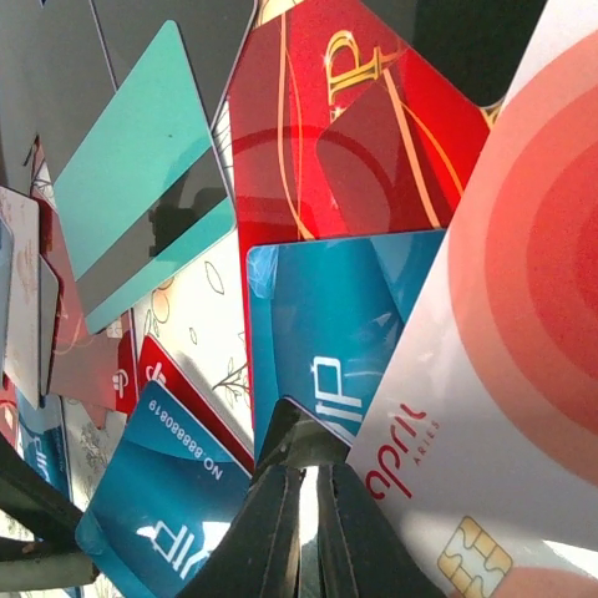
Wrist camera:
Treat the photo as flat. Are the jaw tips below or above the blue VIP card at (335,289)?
The jaw tips appear below the blue VIP card at (335,289) in the photo.
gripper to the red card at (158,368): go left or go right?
Left, I think.
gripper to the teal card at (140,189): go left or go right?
Left, I think.
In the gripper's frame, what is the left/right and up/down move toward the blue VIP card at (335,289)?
Go 3 mm to the right and 33 mm up.
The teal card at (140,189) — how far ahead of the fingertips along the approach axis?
70 mm more.
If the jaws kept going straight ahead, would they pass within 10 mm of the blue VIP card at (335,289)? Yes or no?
No.
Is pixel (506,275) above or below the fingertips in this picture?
Pixel (506,275) appears above the fingertips in the picture.
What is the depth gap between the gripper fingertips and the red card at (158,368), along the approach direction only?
About 52 mm, forward only.
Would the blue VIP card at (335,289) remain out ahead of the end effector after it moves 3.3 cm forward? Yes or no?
No.
